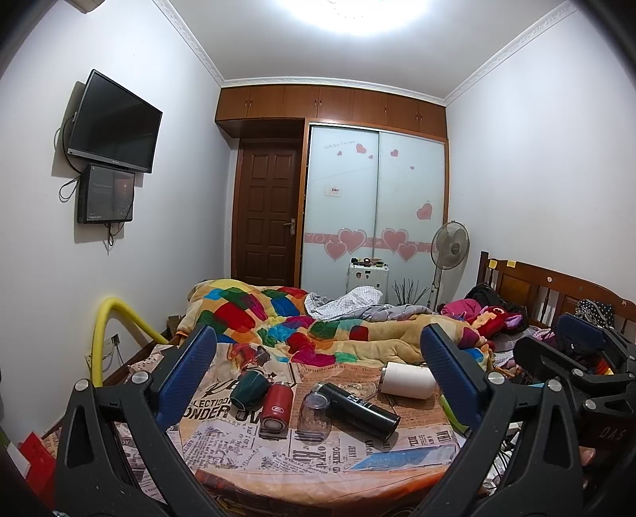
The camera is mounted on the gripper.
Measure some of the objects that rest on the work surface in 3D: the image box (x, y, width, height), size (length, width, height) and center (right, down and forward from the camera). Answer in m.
red tumbler: [260, 382, 34, 51], [0.107, 0.056, 0.059], [-0.086, 0.331, 0.460] m

